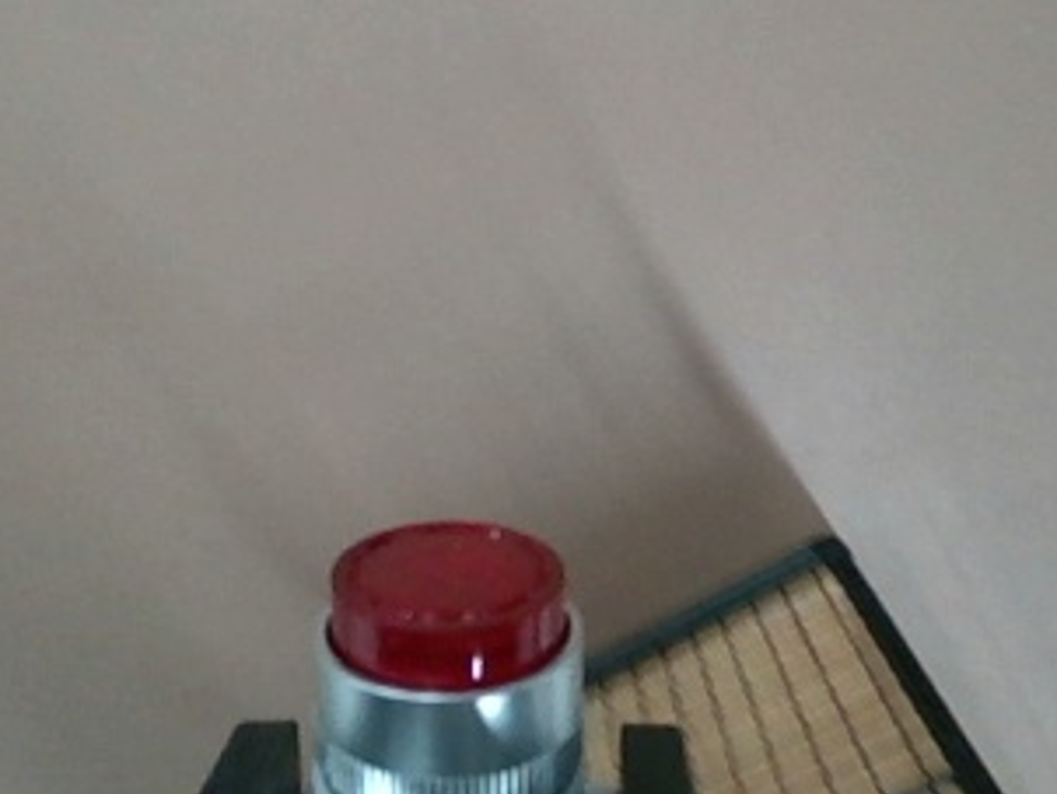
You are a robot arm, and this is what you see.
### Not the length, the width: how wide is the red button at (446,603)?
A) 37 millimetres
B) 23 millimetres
B

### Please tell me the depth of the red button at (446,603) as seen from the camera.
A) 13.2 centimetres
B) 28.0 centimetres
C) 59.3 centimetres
A

